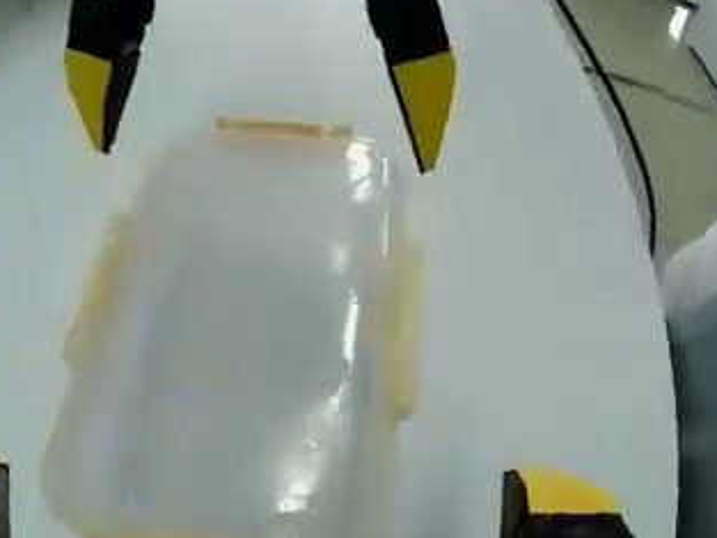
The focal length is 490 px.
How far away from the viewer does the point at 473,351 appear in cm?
23.7

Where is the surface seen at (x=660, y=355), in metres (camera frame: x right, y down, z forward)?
(0.182, 0.052, 0.243)

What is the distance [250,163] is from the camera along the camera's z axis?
0.290 metres

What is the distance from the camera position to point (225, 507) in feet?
0.606

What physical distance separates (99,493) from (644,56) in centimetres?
253.6

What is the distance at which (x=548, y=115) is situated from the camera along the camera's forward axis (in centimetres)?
34.1

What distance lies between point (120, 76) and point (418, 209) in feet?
0.599

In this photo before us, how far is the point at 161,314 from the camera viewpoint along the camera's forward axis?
0.752 feet

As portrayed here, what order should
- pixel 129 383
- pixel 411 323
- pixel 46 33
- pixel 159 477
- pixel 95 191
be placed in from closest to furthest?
1. pixel 159 477
2. pixel 129 383
3. pixel 411 323
4. pixel 95 191
5. pixel 46 33

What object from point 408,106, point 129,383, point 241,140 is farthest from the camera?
point 241,140

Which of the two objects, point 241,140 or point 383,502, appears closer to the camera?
point 383,502

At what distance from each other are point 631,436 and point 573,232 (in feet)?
0.417

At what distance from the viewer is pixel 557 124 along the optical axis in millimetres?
337

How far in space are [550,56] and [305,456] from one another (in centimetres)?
39.0

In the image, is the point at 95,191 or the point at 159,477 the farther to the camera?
the point at 95,191

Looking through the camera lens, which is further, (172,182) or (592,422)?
(172,182)

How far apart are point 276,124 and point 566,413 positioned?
0.817 feet

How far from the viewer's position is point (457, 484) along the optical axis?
0.202 m

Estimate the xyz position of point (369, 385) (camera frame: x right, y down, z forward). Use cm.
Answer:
(0.6, 5.4, 22.2)

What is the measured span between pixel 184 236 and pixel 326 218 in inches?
3.17

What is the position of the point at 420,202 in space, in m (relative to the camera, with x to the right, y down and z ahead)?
(0.037, -0.039, 0.284)

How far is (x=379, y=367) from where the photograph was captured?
22.8cm

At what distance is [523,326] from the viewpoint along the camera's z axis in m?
0.247
